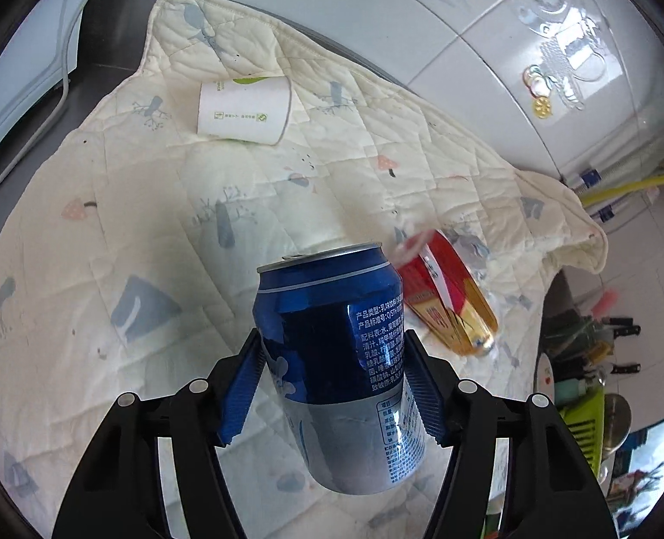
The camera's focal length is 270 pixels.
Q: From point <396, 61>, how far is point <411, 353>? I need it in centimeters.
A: About 32.3 centimeters, straight-line.
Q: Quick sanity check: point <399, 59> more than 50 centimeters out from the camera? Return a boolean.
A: false
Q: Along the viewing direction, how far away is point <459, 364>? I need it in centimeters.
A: Estimated at 28.6 centimeters.
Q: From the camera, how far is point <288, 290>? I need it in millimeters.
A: It's about 88 millimeters away.
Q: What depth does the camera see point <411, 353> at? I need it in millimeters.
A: 102 millimeters from the camera.
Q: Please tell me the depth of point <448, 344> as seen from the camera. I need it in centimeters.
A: Somewhere near 26.5 centimeters.
